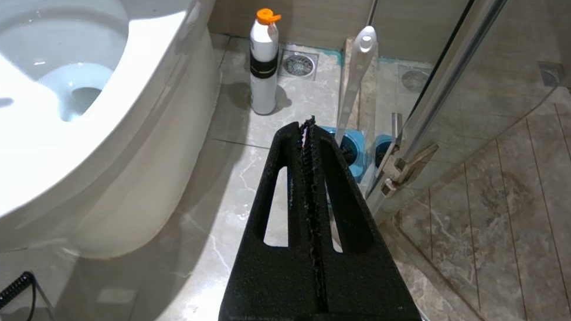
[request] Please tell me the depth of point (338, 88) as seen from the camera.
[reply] 995 millimetres
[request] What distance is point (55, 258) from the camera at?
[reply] 727 millimetres
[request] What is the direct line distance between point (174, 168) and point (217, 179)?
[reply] 117 millimetres
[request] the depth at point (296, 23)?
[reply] 1023 millimetres
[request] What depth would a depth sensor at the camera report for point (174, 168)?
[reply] 743 millimetres
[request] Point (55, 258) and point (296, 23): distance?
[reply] 806 millimetres
